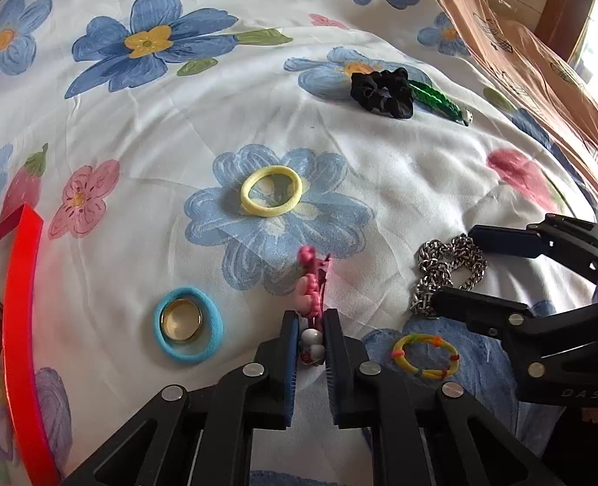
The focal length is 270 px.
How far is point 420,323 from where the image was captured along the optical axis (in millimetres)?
123

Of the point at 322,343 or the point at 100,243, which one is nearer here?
the point at 322,343

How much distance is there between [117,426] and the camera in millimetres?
88

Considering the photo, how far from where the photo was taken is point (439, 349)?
11.1 centimetres

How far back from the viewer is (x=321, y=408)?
0.098 m

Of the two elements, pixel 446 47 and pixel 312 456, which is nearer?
pixel 312 456

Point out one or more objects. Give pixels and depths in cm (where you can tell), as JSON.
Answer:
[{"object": "flowered bedspread", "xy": [175, 127], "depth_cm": 19.0}, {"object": "pink hair clip", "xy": [313, 283], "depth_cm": 12.7}, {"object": "rainbow band", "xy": [424, 357]}]

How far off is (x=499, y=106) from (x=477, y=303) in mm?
484

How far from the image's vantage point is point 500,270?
137 millimetres

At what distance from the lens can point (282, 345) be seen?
0.304 ft

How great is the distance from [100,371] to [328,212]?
0.164 m

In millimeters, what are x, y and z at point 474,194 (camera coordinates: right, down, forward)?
(134, -39, 172)

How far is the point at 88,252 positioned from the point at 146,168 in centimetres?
7.4

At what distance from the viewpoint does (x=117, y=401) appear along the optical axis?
0.096 meters

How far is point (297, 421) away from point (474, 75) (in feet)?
2.015

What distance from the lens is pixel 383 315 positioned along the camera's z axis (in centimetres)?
12.4

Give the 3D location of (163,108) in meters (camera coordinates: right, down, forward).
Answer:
(-0.126, -0.124, 0.202)
